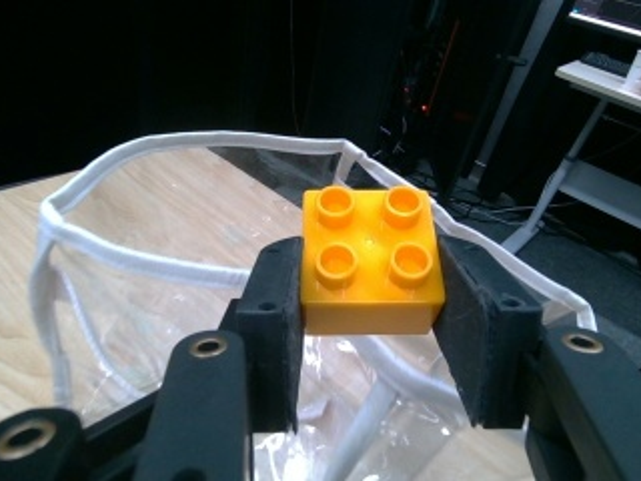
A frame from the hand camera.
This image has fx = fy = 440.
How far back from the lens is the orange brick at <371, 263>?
4.0 in

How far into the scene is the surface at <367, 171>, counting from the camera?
11.8 in

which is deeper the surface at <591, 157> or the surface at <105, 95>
the surface at <591, 157>

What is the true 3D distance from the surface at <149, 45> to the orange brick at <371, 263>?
57.4 in

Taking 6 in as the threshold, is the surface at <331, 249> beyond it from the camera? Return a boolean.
false

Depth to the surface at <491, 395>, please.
3.0 in

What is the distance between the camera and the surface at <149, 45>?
52.1 in

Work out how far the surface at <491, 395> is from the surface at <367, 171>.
9.3 in

